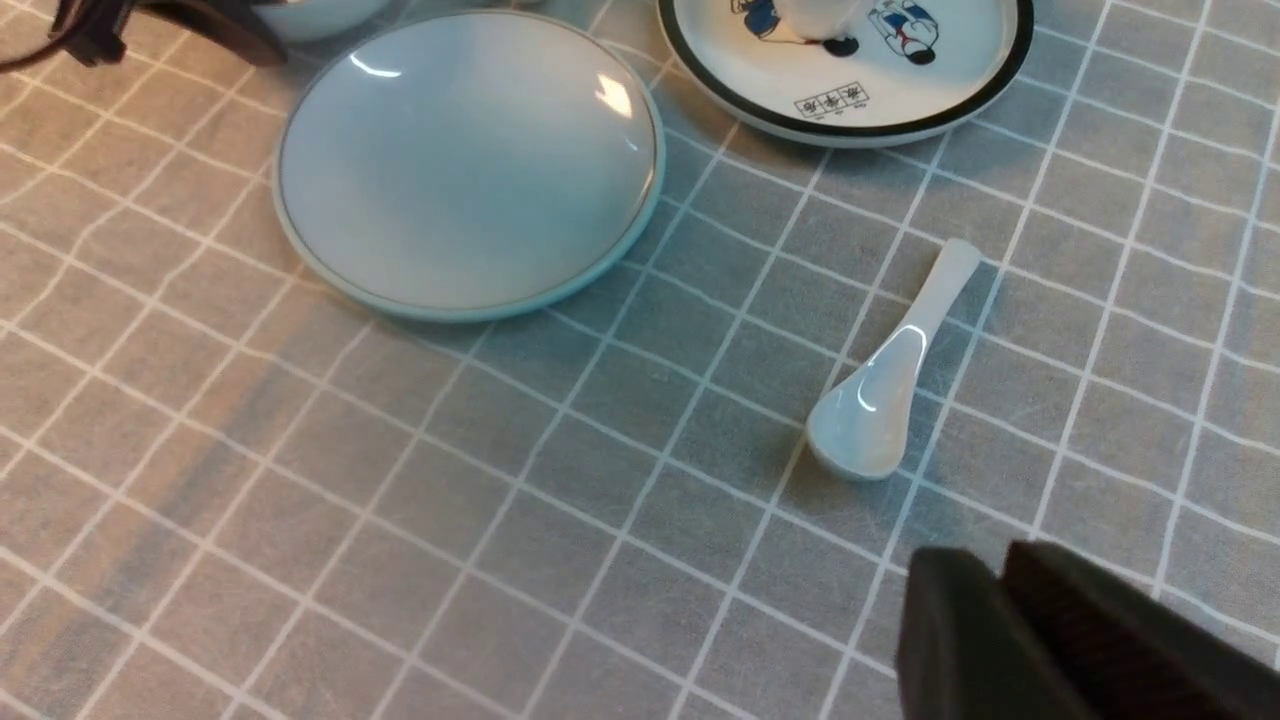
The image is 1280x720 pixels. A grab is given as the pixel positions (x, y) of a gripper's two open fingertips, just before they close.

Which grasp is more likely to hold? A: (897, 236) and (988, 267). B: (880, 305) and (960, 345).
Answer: B

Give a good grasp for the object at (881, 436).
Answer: [[850, 340], [945, 380]]

